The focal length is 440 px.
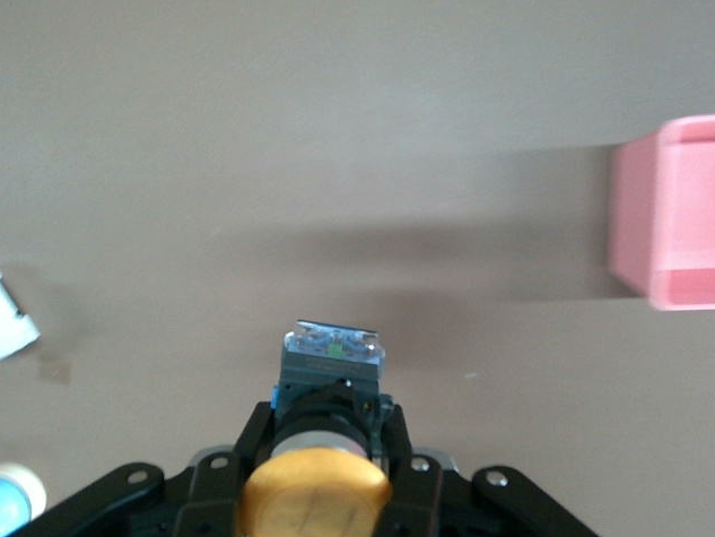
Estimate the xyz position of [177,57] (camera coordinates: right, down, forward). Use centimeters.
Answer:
(-13.0, -15.3, 31.6)

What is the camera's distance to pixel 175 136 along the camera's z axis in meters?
0.327

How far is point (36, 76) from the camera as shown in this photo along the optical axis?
327 mm

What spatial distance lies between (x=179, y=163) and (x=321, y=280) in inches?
5.49

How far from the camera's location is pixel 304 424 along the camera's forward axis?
0.113 m

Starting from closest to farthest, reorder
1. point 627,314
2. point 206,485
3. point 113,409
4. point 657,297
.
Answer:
1. point 206,485
2. point 657,297
3. point 627,314
4. point 113,409

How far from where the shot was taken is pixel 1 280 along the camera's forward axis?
36.0cm

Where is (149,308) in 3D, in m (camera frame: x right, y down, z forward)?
(-0.169, 0.032, 0.354)

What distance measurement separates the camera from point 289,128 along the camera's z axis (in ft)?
1.046

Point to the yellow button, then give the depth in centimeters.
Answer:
(315, 495), 9.3 centimeters

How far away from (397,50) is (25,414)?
1.418 feet

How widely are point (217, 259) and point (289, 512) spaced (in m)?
0.272

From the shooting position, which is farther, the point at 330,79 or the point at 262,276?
the point at 262,276

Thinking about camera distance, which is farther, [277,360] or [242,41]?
[277,360]

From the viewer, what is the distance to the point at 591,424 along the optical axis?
1.119ft

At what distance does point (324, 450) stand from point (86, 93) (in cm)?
34.5

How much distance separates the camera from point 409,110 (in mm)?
309

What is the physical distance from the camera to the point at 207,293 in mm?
348
